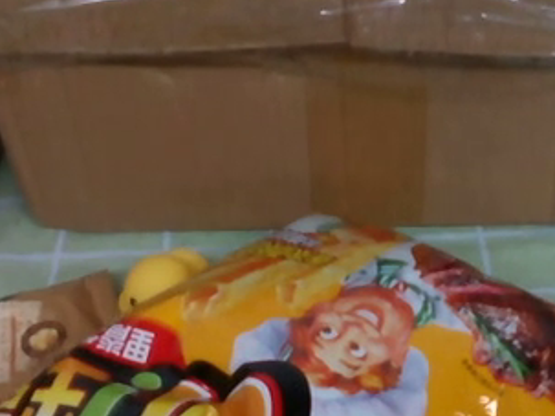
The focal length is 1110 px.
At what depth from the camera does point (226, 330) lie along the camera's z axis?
1.201 ft

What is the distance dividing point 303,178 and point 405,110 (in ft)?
0.195

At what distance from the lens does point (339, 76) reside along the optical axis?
1.514 feet

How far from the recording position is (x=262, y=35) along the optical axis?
0.444 metres

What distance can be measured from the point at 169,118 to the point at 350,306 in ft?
0.482

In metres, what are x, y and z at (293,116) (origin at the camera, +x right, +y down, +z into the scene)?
(0.007, -0.039, 0.478)

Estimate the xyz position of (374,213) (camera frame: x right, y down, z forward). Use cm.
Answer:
(4.5, 0.2, 51.7)

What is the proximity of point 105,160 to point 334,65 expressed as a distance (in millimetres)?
114

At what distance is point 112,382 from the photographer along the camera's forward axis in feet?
1.155

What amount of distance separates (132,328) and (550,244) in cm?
22.4

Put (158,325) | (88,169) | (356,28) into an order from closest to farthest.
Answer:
(158,325) < (356,28) < (88,169)

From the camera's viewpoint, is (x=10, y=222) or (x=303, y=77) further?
(x=10, y=222)

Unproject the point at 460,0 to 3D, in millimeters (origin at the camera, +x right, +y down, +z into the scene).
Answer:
(70, -79, 426)

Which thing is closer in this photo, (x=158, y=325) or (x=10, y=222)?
(x=158, y=325)

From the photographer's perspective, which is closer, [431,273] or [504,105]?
[431,273]

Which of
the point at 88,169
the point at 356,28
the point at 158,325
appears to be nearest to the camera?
the point at 158,325

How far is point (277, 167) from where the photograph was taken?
0.499m

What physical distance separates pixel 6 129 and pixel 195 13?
10.6cm

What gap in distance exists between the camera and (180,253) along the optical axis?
0.483 meters

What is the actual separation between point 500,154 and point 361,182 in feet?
0.209

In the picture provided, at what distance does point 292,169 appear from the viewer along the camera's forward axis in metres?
0.500

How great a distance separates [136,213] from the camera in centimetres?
52.3

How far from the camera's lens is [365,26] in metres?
0.437
